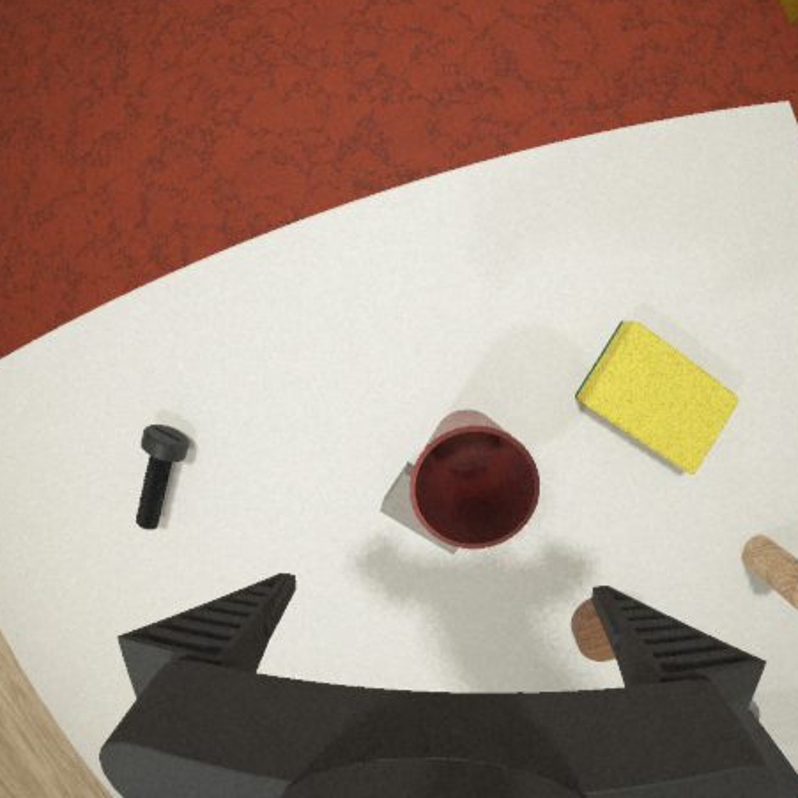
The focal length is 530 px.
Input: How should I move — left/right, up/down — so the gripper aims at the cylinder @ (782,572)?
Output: Correction is 0.258 m right and 0.107 m down.
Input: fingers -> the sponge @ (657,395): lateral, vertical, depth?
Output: Estimate: 0.144 m right, 0.029 m up and 0.194 m forward.
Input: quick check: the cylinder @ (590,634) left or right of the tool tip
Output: My answer: right.
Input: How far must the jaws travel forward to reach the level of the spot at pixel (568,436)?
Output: Looks like 0.223 m.
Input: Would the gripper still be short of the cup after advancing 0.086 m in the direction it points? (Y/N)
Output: Y
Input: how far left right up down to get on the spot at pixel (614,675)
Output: Jog 0.147 m right and 0.233 m down.
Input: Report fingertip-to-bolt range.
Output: About 0.277 m.
